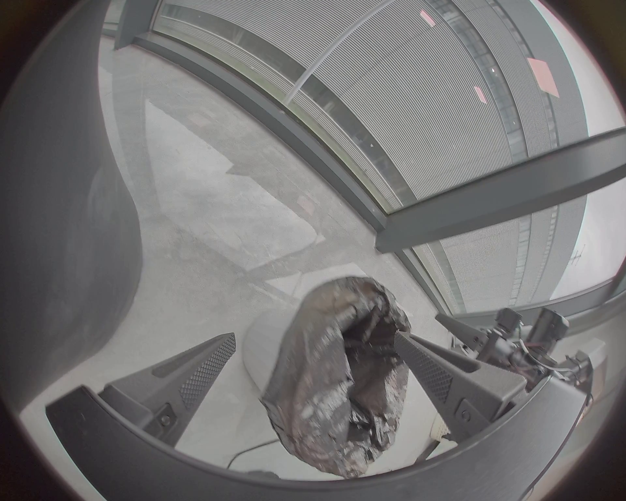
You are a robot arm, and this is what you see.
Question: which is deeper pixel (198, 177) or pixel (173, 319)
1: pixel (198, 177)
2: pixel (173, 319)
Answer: 1

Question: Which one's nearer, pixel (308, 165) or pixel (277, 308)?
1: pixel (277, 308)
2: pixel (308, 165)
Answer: 1

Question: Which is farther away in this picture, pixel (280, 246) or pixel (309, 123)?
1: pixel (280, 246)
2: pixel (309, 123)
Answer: 2

